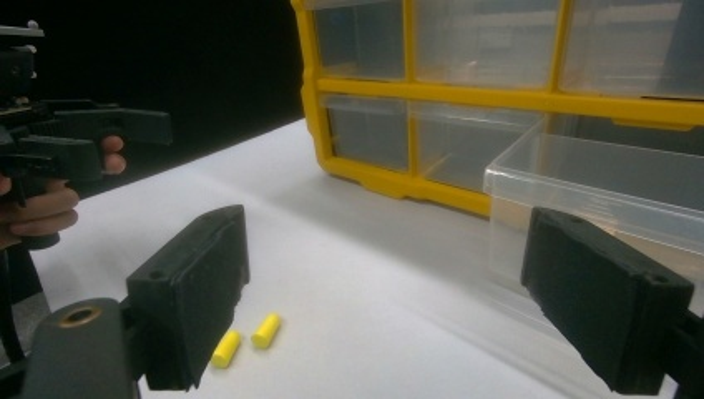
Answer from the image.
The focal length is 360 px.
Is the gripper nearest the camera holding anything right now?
No, its jaws are open and nothing is held between them.
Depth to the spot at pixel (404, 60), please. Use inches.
12.9
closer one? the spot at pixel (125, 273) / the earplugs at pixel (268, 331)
earplugs at pixel (268, 331)
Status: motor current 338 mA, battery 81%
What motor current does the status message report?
338 mA
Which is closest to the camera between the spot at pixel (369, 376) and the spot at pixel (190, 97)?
spot at pixel (369, 376)
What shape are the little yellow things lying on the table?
Small cylinders
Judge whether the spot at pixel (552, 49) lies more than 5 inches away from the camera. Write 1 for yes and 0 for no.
1
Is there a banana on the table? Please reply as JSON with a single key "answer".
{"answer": "no"}
